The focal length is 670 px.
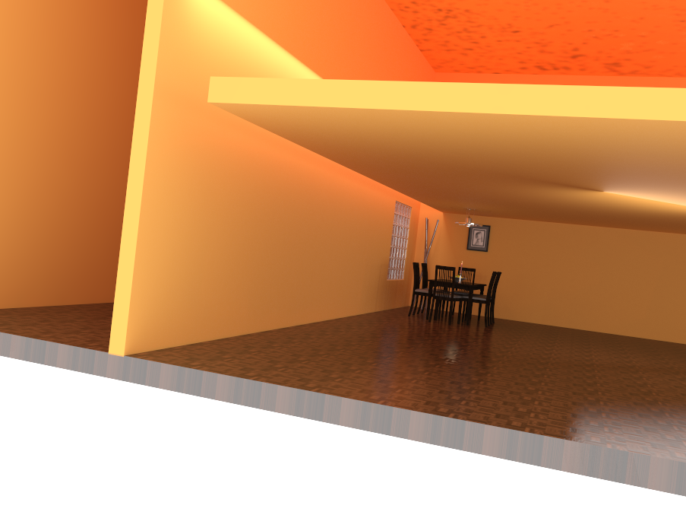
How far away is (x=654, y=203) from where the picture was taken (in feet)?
23.1

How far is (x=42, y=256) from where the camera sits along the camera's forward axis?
6.43 meters

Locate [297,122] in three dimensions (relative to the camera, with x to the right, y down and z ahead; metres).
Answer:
(-0.32, -0.94, 4.72)

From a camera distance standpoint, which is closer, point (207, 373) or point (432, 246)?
point (207, 373)

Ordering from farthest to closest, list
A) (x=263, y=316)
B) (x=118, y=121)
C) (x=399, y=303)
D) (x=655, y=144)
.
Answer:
(x=399, y=303)
(x=118, y=121)
(x=263, y=316)
(x=655, y=144)

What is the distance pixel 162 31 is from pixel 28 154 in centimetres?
238

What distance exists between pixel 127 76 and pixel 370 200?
3537mm

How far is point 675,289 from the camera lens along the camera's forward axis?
1063 cm

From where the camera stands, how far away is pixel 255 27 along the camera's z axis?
569 centimetres

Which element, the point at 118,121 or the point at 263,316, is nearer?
the point at 263,316

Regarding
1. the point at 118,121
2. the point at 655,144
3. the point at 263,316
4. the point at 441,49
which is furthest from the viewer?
the point at 441,49

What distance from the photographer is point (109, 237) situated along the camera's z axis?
23.9 feet

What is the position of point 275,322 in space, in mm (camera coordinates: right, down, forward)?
(-675, 645, 6733)

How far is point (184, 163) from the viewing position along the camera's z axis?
4929mm

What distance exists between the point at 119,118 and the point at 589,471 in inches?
230

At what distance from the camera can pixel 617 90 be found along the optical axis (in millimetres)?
3534

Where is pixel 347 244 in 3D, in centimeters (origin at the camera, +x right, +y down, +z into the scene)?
(6, -16, 854)

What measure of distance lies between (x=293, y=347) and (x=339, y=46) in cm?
363

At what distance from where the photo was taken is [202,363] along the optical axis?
179 inches

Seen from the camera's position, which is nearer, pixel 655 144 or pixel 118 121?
pixel 655 144

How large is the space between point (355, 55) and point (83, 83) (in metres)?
3.11

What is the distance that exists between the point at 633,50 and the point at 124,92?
23.3 ft

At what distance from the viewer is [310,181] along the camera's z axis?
7.17m
